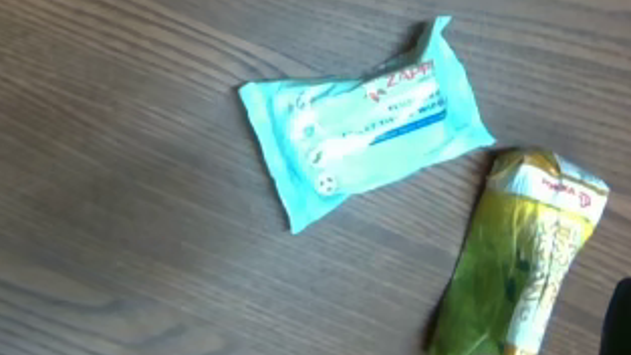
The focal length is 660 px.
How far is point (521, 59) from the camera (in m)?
0.393
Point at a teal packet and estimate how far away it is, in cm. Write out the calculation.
Position in the image: (351, 134)
Endpoints: (264, 161), (468, 84)
Apparent span = sqrt((468 - 264)**2 + (161 - 84)**2) = 218 px
Actual span ~ 12.4 cm
Depth = focal length * actual span / apparent span = 660 * 12.4 / 218 = 37.5 cm
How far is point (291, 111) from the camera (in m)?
0.352
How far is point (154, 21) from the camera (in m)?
0.373
